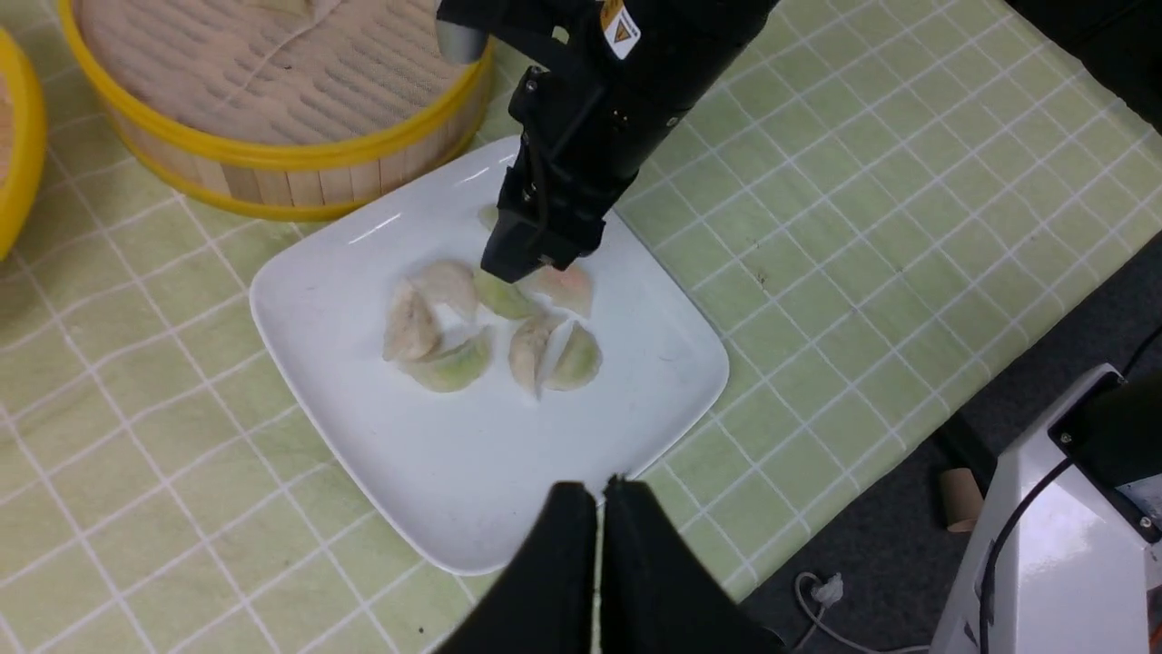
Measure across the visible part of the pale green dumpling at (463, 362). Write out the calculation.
Actual span: about 4.9 cm
Opposite edges: (418, 383), (491, 350)
Apparent span = sqrt((491 - 418)^2 + (383 - 350)^2) = 80 px
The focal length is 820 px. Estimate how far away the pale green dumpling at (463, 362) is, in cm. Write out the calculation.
Depth = focal length * actual span / apparent span = 820 * 4.9 / 80 = 50.2 cm
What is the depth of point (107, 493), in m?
0.44
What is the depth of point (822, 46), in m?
0.68
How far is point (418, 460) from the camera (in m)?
0.48
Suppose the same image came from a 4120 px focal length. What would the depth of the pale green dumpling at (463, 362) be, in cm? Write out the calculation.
Depth = focal length * actual span / apparent span = 4120 * 4.9 / 80 = 252.3 cm
